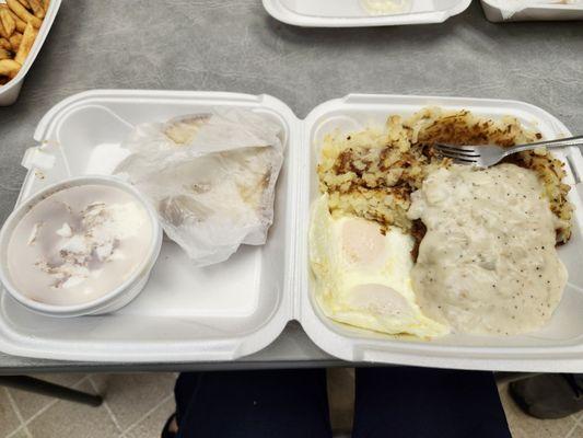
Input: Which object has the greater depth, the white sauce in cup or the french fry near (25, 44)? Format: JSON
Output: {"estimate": "french fry"}
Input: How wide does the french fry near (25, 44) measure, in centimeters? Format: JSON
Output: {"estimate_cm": 1.0}
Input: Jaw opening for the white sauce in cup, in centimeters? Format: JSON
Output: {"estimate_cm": 10.4}
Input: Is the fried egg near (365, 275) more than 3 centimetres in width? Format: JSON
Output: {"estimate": true}
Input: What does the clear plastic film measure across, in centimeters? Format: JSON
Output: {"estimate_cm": 11.2}
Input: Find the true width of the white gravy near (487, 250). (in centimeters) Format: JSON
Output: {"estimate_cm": 11.8}
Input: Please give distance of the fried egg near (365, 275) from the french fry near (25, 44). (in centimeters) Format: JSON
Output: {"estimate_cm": 35.9}
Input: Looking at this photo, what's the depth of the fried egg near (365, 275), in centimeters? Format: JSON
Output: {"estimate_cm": 40.9}
